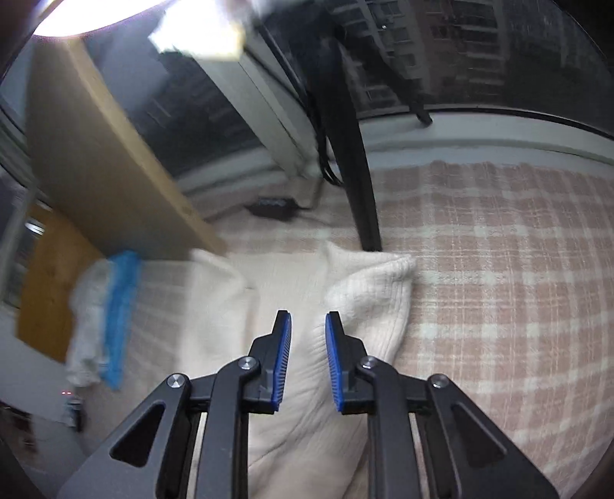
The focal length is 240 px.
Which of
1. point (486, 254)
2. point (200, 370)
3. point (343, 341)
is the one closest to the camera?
point (343, 341)

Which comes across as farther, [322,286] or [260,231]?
[260,231]

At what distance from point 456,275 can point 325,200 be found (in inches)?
5.93

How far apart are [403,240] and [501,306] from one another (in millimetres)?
102

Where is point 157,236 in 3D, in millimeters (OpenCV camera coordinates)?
(-204, -29, 278)

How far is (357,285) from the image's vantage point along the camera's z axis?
150 mm

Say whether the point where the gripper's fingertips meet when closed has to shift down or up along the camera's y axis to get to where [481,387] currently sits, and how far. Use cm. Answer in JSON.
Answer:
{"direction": "down", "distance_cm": 5.4}

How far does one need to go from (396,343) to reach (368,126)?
239 millimetres

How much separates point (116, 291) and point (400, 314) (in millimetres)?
437

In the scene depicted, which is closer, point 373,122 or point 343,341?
point 343,341

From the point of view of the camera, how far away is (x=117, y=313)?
1.016 ft

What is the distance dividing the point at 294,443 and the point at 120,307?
371 millimetres

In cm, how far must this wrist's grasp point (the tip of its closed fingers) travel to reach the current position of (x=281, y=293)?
9.1

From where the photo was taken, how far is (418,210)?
0.636ft

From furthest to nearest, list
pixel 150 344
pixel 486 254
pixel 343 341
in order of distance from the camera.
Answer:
pixel 150 344 > pixel 486 254 > pixel 343 341

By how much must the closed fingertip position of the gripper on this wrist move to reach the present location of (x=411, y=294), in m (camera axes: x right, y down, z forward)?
(0.081, -0.007, 0.039)

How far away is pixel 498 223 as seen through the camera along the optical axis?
0.502 ft

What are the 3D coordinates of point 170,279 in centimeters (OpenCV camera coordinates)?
(-20.3, 3.4, 31.3)

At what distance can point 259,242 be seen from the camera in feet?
0.847

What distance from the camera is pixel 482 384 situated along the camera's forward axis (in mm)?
111

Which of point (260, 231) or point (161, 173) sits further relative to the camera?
point (260, 231)

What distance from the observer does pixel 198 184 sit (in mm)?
374

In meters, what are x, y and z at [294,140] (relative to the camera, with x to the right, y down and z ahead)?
(-0.012, -0.131, 0.242)

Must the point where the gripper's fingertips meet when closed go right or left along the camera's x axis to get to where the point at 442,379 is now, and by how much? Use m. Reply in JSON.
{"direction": "right", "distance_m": 0.047}

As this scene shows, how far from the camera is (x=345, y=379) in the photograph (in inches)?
2.89

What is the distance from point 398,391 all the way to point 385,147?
24.9 cm

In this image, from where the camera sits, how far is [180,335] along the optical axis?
253mm
